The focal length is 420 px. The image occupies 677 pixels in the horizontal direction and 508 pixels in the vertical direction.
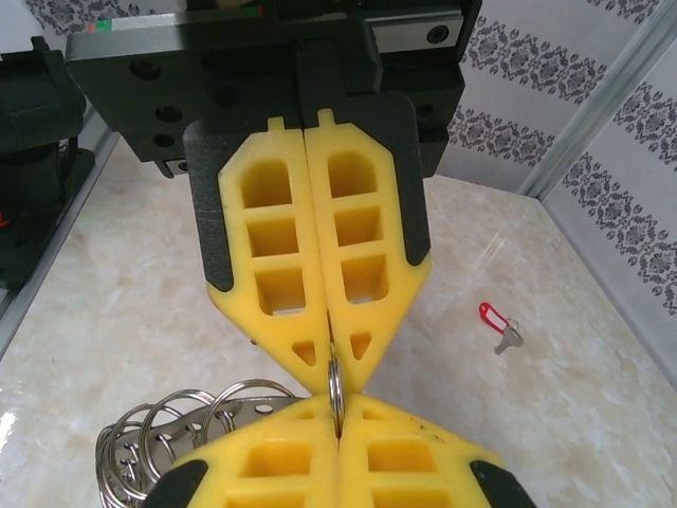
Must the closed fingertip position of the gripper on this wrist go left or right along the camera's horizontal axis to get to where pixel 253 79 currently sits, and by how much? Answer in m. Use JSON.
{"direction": "left", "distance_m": 0.021}

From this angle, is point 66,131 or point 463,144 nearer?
point 66,131

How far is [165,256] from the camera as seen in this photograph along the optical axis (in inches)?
15.89

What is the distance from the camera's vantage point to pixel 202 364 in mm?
338

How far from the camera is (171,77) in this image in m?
0.098

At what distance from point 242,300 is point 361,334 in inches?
1.09

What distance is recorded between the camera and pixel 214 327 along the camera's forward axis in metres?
0.366

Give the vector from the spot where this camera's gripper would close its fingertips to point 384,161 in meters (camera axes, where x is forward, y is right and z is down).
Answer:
(0.001, 0.010, -0.057)

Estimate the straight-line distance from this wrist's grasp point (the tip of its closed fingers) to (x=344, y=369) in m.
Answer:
0.010

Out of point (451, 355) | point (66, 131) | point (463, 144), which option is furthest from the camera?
point (463, 144)

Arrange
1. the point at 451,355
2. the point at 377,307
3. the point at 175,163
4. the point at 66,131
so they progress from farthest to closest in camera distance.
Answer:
the point at 451,355 → the point at 66,131 → the point at 175,163 → the point at 377,307

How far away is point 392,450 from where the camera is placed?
0.071m

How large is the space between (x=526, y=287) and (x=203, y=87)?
1.825 ft

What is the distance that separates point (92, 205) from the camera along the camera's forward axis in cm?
41.9

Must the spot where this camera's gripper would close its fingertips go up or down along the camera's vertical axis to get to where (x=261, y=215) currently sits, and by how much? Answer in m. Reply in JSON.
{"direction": "up", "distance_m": 0.045}

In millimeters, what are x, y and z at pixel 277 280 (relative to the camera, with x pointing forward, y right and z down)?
(96, -14, 5)

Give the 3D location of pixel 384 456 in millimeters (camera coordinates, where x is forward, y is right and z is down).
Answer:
(71, 8, 34)

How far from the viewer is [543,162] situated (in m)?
0.803

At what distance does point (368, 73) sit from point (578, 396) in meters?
0.480

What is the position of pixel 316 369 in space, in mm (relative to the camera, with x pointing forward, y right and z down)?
(93, -5, 25)

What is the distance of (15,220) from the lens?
36.8 centimetres

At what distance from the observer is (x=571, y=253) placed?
68.3cm

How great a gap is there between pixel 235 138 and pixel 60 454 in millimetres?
276

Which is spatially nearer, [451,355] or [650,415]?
[451,355]

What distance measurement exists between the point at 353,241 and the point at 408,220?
1.5cm

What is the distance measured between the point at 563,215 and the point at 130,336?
2.464 ft
